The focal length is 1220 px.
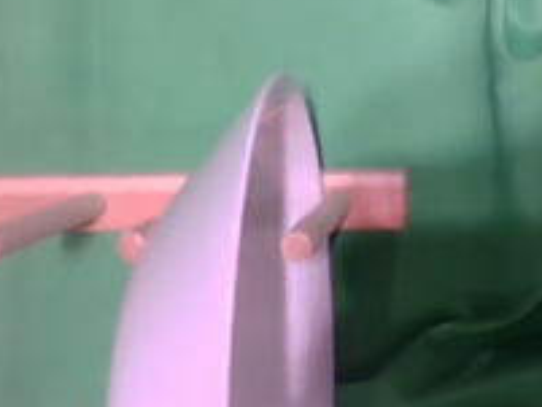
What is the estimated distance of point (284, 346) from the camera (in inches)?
15.31

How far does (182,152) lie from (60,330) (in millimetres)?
81

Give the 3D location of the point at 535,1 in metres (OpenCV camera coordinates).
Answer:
(0.084, -0.064, 0.393)

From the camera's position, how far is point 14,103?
1.423 feet

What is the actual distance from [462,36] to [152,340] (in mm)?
189

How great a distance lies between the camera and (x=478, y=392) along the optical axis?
1.361 feet

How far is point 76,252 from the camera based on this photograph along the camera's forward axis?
0.44 m

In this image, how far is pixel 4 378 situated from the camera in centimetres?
45.0

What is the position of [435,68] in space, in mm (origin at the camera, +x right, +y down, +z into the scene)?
(54, -44, 404)

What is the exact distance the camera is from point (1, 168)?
0.44 meters

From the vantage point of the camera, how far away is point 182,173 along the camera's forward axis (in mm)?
422

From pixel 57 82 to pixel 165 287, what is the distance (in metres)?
0.19

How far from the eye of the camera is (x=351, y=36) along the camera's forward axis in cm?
40.9

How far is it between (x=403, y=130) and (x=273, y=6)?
0.195 feet

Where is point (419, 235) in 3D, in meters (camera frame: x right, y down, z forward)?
(0.050, 0.011, 0.412)

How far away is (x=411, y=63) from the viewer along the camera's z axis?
0.41m
